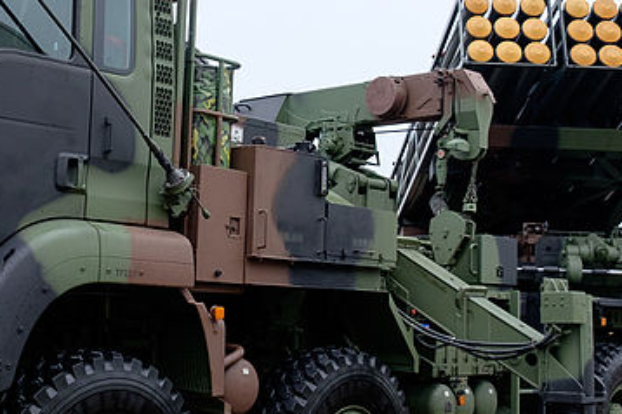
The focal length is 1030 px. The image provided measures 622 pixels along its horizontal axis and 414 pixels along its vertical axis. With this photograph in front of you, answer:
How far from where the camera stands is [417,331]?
6.68 m

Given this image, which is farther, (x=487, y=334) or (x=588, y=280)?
(x=588, y=280)

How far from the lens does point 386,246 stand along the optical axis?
20.9ft

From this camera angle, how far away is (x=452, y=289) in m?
7.07

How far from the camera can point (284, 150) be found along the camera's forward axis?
564cm

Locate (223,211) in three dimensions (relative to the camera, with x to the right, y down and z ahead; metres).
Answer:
(-0.45, 0.02, 5.29)

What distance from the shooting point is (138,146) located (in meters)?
4.92

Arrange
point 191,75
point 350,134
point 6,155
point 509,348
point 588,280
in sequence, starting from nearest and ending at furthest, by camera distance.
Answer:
point 6,155 < point 191,75 < point 509,348 < point 350,134 < point 588,280

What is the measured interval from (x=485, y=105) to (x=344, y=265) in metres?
2.53

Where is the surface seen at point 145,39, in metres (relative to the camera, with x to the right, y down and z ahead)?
(-0.83, -0.83, 5.06)

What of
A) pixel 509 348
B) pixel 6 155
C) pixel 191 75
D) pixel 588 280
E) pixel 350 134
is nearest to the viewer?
pixel 6 155

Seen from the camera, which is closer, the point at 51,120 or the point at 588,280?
the point at 51,120

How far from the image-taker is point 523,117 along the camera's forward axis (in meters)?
9.06

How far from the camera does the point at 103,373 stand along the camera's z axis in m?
4.42

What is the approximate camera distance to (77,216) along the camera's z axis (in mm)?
4610

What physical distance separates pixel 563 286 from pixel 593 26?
323 cm

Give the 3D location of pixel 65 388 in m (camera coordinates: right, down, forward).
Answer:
(-1.03, 0.77, 4.26)

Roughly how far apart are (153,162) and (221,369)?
1064 mm

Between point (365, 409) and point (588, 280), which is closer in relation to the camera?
point (365, 409)

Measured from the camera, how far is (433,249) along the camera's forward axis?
26.5ft

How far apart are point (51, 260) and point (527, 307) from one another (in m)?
5.20

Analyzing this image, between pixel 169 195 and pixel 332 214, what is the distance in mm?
1205

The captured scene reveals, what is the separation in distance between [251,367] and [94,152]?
1379 mm
